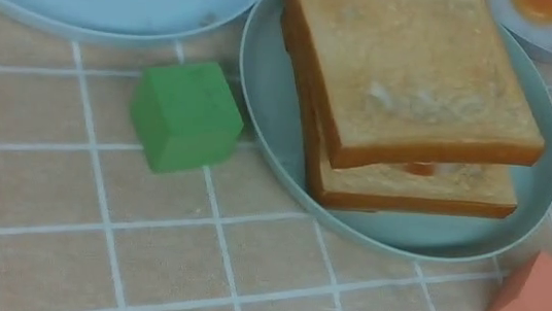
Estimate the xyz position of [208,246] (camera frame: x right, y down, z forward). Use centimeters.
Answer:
(-3.0, 4.1, 42.8)

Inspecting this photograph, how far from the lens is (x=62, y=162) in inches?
16.79

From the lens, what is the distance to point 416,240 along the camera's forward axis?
0.47m

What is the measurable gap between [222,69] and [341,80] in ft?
0.22

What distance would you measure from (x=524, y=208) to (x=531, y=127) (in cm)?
4.9

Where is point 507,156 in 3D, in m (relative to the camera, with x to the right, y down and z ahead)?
(0.117, 0.000, 0.465)

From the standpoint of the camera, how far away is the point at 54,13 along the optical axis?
18.18 inches

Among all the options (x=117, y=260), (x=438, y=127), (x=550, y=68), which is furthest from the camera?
(x=550, y=68)

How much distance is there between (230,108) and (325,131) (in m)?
0.04

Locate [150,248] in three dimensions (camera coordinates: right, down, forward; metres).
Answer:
(-0.054, 0.041, 0.418)

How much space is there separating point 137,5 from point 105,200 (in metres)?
0.11

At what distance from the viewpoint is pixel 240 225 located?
1.439ft

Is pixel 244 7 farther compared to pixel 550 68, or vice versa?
pixel 550 68

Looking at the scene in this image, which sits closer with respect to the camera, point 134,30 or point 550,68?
point 134,30

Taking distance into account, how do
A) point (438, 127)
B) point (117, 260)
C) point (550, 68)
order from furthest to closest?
1. point (550, 68)
2. point (438, 127)
3. point (117, 260)

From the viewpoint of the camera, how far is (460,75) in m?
0.47

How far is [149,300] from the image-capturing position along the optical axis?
405 mm

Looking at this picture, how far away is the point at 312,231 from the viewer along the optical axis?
1.477 feet

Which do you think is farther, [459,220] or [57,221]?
[459,220]

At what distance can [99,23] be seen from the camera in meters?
0.47

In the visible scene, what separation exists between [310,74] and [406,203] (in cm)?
8.0

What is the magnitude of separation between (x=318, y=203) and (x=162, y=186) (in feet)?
0.24

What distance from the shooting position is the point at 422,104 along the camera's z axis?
45.5 cm
